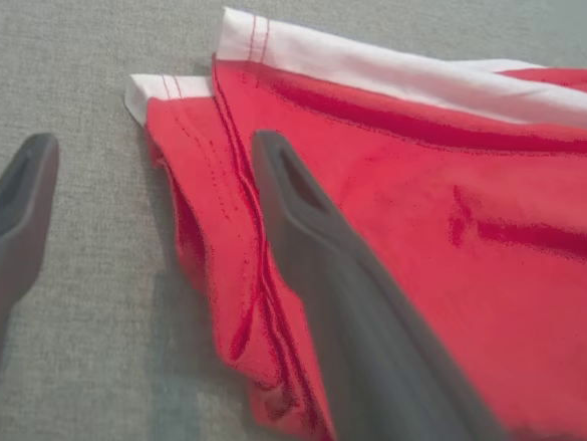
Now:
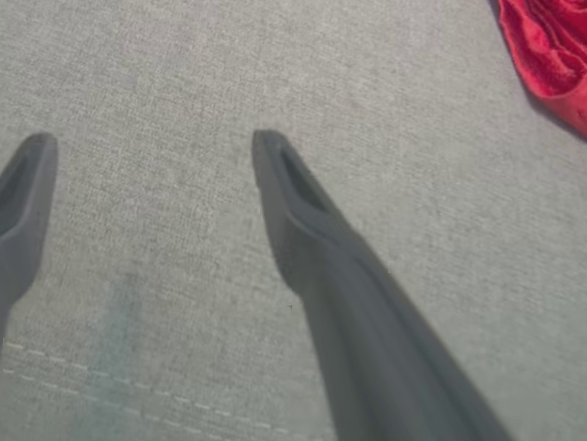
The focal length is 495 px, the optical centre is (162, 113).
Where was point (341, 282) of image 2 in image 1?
on the gripper
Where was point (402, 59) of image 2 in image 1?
hidden
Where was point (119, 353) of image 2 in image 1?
out of view
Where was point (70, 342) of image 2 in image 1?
out of view
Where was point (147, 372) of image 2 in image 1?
out of view
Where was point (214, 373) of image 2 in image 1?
out of view
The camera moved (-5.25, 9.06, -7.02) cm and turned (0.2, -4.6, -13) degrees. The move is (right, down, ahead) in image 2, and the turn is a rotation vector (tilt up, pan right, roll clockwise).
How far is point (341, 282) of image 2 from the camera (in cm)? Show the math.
Match in image 1: it moves with the camera, so can't triangulate
Estimated depth ≈ 7.0 cm
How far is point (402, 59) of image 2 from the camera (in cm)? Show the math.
Match in image 1: hidden, so can't triangulate
Estimated depth ≈ 22.4 cm
